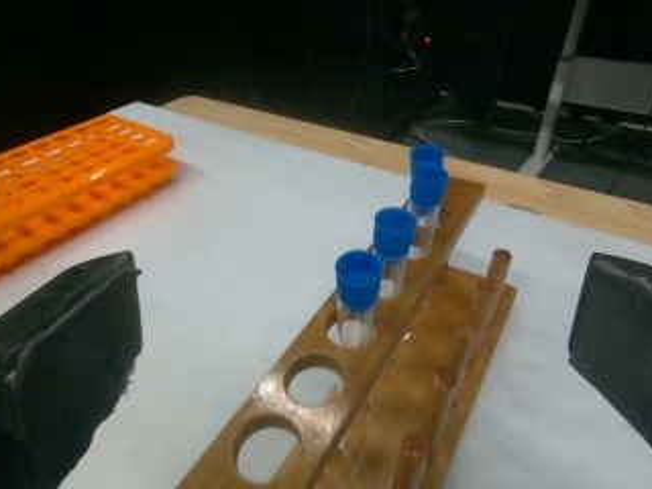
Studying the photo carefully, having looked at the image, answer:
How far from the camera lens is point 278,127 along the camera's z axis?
602 millimetres

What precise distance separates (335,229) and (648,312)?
0.314 metres

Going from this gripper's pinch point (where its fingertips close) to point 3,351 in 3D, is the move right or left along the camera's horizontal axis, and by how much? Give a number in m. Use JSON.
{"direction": "left", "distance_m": 0.046}

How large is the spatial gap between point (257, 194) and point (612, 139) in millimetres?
1872

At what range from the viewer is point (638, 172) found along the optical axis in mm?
1619

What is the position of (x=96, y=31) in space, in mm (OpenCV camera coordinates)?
(-644, -598, 1210)

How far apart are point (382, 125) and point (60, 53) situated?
3.634ft

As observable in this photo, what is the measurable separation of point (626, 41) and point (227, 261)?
69.04 inches

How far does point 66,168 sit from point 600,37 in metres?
1.770

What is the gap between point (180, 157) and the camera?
1.635 feet

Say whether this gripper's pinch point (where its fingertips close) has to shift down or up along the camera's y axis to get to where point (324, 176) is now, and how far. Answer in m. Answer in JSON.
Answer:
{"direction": "up", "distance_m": 0.076}

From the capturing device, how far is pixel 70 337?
6.5 centimetres

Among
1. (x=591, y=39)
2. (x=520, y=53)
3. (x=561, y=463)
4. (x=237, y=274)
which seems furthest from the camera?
(x=520, y=53)

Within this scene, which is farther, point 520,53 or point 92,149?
point 520,53

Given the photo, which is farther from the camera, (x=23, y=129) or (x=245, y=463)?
(x=23, y=129)

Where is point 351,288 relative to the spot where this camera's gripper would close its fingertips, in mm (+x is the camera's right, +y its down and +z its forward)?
(4, 8, 35)

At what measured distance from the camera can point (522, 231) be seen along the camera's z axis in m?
0.367

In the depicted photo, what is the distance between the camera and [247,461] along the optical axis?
8.87 inches

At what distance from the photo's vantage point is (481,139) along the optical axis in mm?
1887

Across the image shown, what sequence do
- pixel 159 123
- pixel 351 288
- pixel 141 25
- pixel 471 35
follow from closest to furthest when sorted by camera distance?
1. pixel 351 288
2. pixel 159 123
3. pixel 141 25
4. pixel 471 35

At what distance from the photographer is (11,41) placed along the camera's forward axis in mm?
1010

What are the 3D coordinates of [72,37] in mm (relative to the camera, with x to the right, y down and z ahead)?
(-677, -552, 1147)

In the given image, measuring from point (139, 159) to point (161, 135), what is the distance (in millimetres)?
43

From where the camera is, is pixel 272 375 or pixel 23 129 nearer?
pixel 272 375

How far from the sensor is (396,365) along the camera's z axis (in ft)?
0.826

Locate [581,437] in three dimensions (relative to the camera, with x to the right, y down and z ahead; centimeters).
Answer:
(13.0, 9.8, 23.0)

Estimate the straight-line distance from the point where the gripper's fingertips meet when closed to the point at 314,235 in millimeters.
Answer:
262
